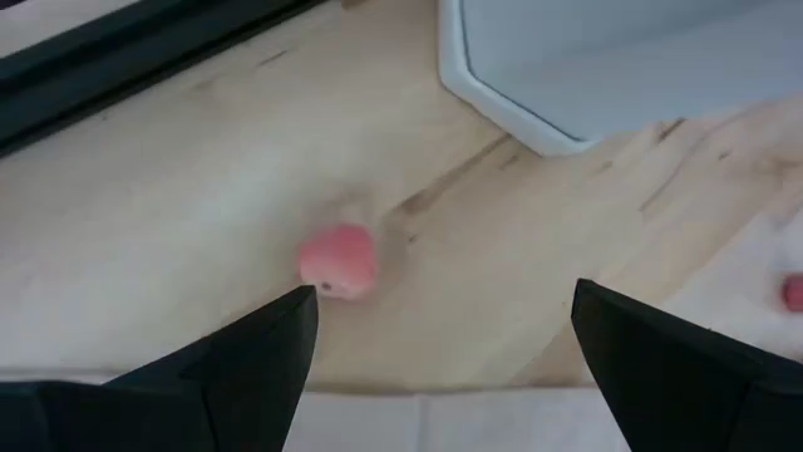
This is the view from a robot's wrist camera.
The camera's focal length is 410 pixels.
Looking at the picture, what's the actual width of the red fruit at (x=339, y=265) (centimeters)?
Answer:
3.1 cm
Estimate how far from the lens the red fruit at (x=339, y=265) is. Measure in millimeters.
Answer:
158 mm
